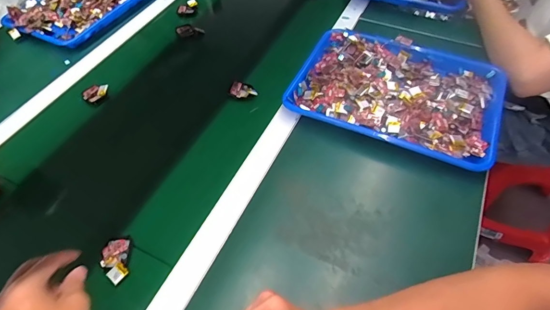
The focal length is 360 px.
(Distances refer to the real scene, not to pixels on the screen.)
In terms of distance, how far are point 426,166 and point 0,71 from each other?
83.2cm

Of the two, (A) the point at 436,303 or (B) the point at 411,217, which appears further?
(B) the point at 411,217

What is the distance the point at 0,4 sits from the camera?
5.920 feet

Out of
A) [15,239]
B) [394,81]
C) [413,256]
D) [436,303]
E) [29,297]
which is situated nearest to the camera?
[29,297]

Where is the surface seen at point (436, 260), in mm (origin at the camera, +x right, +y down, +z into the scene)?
(201, 131, 449)

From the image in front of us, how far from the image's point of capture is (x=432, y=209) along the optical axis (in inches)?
19.43

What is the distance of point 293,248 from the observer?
47.0 centimetres

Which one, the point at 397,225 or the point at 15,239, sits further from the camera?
the point at 15,239

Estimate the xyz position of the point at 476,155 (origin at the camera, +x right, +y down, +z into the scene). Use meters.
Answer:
(0.300, 0.000, 0.535)

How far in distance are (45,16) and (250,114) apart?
1.787 feet

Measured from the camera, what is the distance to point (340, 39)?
0.702 m

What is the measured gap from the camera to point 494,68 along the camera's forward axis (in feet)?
2.058

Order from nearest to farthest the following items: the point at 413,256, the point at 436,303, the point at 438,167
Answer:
the point at 436,303 → the point at 413,256 → the point at 438,167

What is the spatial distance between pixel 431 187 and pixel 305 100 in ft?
0.791

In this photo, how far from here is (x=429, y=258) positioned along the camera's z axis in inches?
17.82

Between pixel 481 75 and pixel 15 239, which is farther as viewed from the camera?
pixel 15 239

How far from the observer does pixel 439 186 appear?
51.2 cm

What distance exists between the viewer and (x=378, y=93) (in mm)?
617

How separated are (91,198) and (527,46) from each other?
0.930 meters

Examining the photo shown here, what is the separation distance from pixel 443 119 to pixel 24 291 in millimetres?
580

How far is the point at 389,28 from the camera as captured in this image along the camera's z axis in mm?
771

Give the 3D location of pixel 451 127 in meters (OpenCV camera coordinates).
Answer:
(0.281, -0.043, 0.572)

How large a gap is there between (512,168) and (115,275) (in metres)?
0.919
